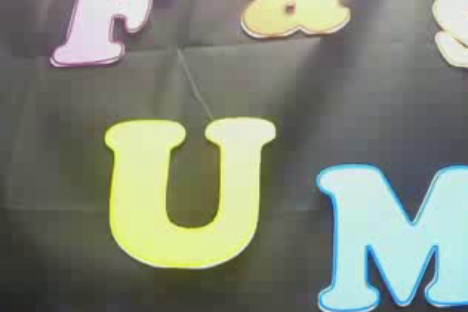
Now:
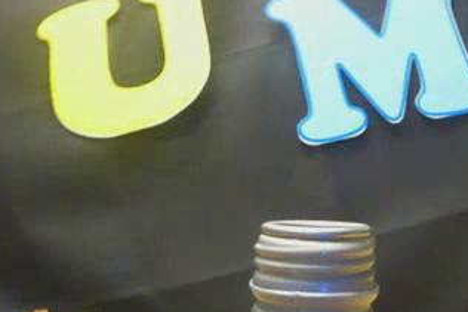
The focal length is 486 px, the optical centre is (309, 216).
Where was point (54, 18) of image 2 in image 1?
[122, 128]
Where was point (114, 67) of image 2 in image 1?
[171, 201]
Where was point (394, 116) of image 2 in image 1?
[403, 299]
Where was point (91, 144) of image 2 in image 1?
[137, 265]
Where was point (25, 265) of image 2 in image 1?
out of view
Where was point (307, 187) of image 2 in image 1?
out of view
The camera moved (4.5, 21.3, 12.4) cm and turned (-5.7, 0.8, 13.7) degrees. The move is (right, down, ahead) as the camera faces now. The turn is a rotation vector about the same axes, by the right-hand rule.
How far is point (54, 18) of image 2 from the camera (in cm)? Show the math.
Same point in image 1: (122, 128)
Lens distortion: too large to triangulate
Depth: about 69.7 cm
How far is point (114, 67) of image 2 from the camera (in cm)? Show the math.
Same point in image 1: (171, 201)
Lens distortion: too large to triangulate
Depth: about 69.4 cm
